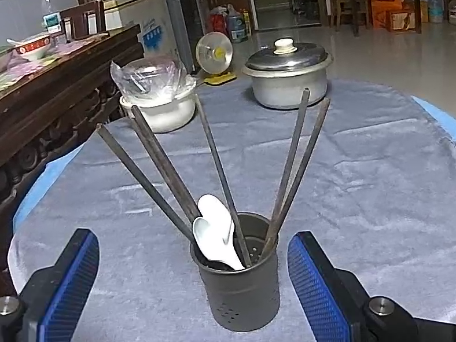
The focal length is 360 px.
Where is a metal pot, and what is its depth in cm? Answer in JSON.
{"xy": [285, 68], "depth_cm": 72.8}
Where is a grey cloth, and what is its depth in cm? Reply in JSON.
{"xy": [394, 203], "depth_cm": 43.2}
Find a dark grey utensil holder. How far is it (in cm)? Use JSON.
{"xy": [243, 300], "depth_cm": 29.7}
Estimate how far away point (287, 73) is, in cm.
71.7
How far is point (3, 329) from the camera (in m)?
0.071
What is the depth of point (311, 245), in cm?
11.1
